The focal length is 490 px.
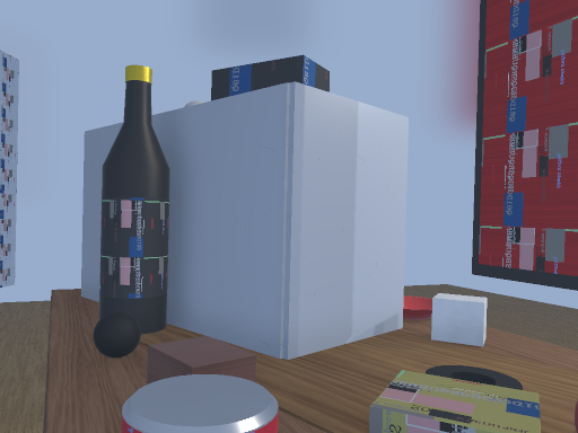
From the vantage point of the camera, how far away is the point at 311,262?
0.477 meters

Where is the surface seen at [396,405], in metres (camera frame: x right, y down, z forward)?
(0.060, 0.106, 0.276)

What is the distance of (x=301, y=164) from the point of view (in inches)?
18.29

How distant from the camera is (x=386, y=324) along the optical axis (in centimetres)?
58.0

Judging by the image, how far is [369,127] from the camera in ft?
1.791

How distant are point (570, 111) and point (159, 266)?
1.398ft

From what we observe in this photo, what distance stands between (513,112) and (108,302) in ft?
1.493

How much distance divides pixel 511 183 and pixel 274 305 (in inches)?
9.87

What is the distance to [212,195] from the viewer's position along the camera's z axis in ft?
1.740

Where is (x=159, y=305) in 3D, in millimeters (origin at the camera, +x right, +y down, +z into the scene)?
(-147, 100, 547)

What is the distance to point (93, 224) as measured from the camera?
727 mm

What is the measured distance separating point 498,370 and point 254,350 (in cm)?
22.5

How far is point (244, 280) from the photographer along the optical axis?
0.493 meters

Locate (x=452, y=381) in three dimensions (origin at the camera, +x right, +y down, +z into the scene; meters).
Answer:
(0.106, 0.107, 0.321)

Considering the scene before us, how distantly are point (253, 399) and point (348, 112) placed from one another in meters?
0.336

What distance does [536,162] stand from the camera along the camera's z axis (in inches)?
17.56

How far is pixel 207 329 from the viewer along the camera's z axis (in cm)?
53.3
